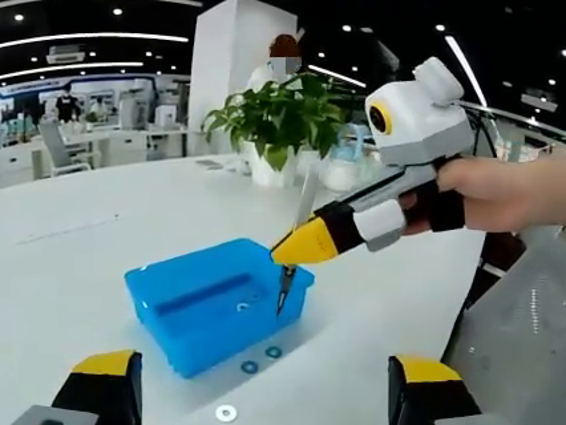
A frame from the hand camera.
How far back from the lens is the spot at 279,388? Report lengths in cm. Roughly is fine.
Roughly 21 centimeters from the viewpoint.
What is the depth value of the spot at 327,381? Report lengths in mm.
Its depth is about 220 millimeters.
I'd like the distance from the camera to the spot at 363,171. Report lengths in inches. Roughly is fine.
That's 30 inches.
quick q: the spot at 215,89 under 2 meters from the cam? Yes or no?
no
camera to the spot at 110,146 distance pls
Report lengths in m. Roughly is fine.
The depth is 2.20 meters.
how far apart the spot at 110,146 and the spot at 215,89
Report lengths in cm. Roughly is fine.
About 135 centimeters, straight-line.
